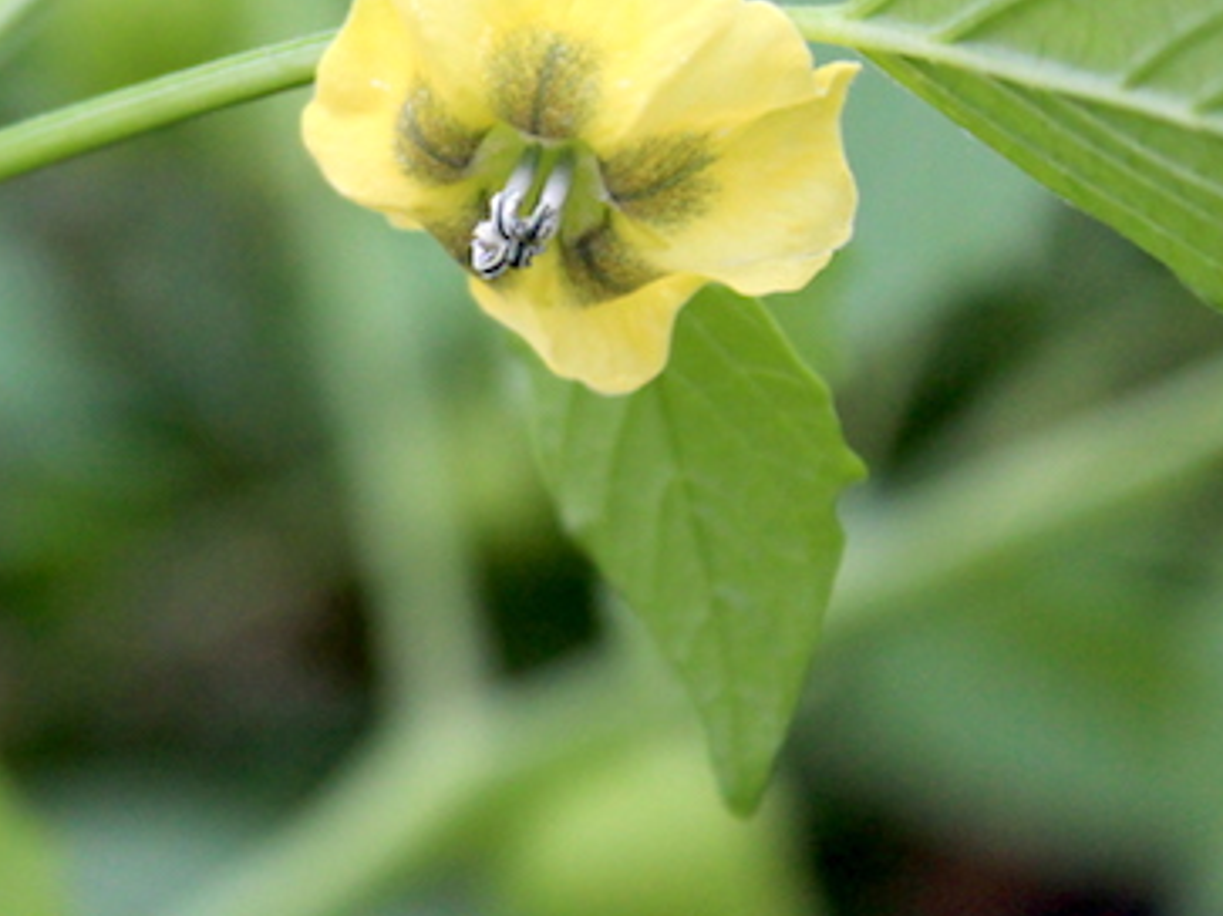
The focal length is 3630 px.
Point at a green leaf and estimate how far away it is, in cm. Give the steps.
Pixel: (712, 520)
Opposite edges: (685, 311), (753, 803)
Size in pixels = sqrt((753 - 685)^2 + (803 - 311)^2) = 497 px
Actual size: about 1.9 cm
Depth = focal length * actual size / size in pixels = 3630 * 1.9 / 497 = 13.9 cm
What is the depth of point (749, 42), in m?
0.13
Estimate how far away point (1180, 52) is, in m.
0.13
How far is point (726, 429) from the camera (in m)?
0.14
